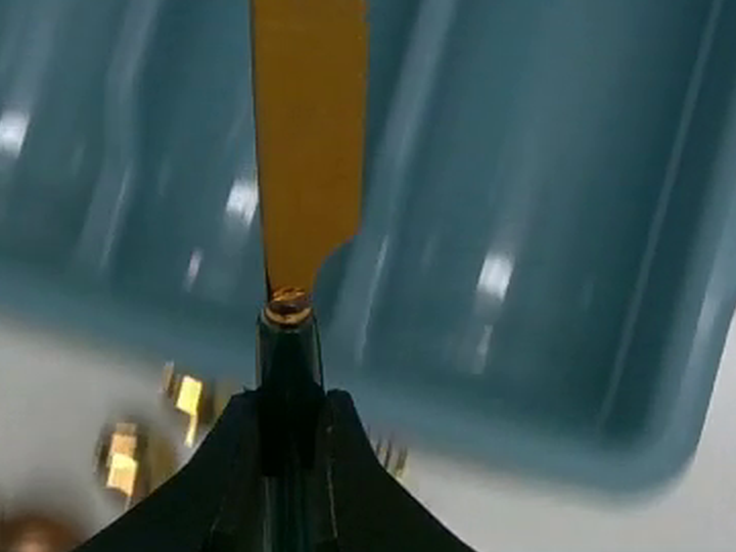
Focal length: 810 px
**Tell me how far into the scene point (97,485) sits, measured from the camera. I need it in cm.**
The camera is 39.6 cm from point (97,485).

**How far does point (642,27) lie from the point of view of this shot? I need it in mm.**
Estimated at 391 mm.

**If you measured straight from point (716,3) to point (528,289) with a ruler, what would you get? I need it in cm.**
Approximately 14.4 cm.

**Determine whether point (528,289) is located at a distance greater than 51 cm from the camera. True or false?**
false

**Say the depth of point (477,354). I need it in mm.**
Looks like 386 mm.

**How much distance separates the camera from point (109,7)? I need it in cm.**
Looks like 40.8 cm.

